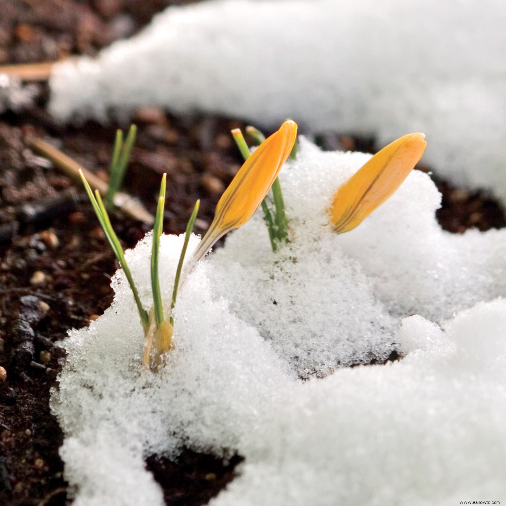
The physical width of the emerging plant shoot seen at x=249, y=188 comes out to 1 centimetre.
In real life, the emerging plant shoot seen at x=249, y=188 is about 5 centimetres long.
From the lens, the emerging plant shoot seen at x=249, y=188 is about 24 centimetres away.
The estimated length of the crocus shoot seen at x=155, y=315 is 6 centimetres.
